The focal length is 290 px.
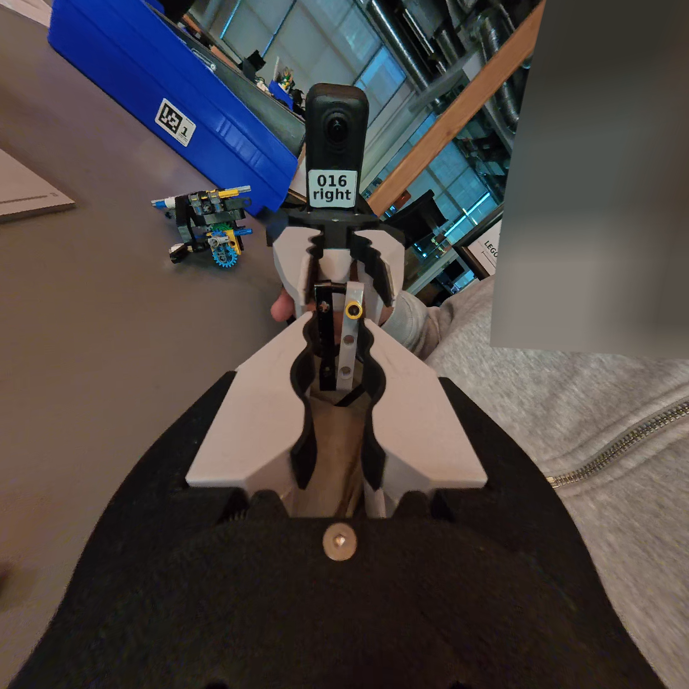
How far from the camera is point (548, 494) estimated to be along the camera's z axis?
0.201 ft

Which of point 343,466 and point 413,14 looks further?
point 413,14

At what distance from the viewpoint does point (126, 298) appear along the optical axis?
0.174 m

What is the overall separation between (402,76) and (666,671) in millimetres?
6868

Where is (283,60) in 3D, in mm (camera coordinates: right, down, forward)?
(-1049, -4877, 4957)

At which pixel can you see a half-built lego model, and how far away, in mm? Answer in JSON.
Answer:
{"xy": [209, 231], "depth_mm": 266}

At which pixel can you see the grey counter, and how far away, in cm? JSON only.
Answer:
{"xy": [93, 335], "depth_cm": 14.5}

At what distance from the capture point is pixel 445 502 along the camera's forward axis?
0.061m

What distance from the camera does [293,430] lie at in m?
0.075

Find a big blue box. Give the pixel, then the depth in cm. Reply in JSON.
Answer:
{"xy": [168, 108], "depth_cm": 34.9}

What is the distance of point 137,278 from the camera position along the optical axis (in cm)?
19.0

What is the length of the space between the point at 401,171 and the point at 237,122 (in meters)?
2.601

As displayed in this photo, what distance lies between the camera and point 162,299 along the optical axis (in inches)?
7.62

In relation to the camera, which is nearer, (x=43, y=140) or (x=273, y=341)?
(x=273, y=341)

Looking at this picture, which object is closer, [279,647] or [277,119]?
[279,647]

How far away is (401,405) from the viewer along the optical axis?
0.271 ft

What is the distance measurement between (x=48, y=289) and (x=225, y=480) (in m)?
0.157

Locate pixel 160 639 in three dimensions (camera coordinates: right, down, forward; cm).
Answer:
(-2.5, 4.1, 4.0)

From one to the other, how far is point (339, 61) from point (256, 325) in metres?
6.765

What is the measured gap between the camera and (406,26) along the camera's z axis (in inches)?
160.98
